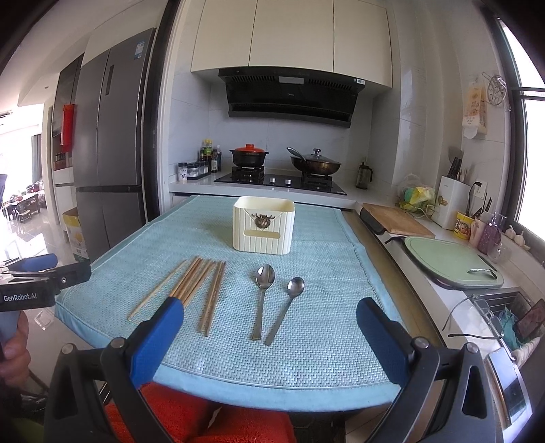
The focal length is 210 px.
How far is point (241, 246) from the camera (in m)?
0.571
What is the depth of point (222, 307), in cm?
37.2
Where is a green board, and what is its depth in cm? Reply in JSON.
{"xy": [447, 260], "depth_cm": 43.3}
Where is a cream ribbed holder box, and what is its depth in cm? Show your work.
Position in the image: (262, 220)
Edges: (232, 222), (292, 228)
Size in pixels = sqrt((292 - 232)^2 + (228 - 222)^2) = 60 px
Actual size: about 15.7 cm
Distance from the camera = focal length * actual size / size in pixels = 210 * 15.7 / 60 = 55.0 cm
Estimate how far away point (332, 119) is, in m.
1.257
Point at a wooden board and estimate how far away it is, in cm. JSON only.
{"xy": [396, 220], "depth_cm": 69.0}
